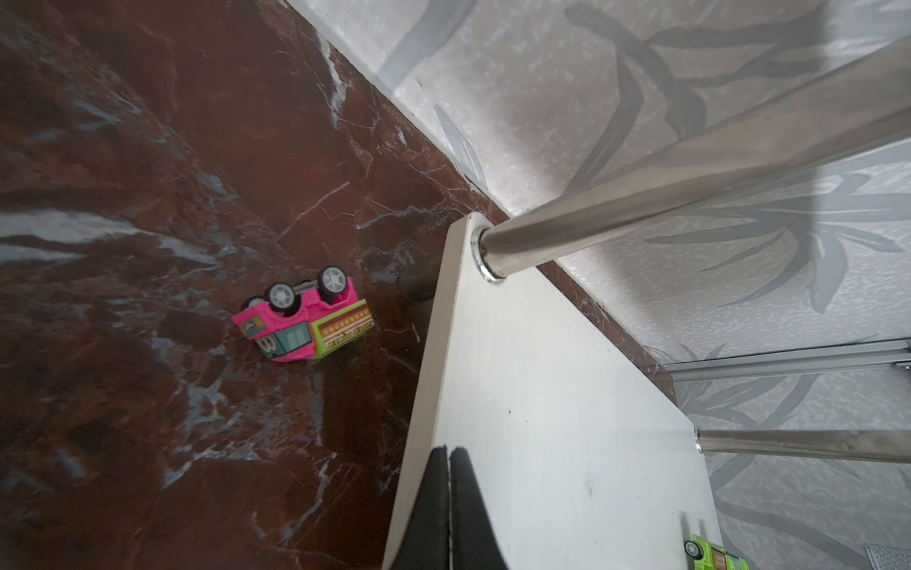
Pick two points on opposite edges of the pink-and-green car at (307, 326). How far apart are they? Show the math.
Physical span ≈ 3.3 cm
Opposite edges: (284, 282), (323, 356)
Span in pixels = √((323 − 284)² + (356 − 282)²) = 84 px
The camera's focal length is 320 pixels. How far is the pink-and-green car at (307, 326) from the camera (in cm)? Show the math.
Depth = focal length × physical span ÷ span in pixels = 320 × 3.3 ÷ 84 = 12.6 cm
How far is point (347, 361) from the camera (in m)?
0.170
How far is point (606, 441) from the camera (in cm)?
22.3
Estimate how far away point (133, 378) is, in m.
0.111
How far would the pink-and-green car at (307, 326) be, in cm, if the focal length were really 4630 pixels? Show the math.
Depth = focal length × physical span ÷ span in pixels = 4630 × 3.3 ÷ 84 = 181.9 cm
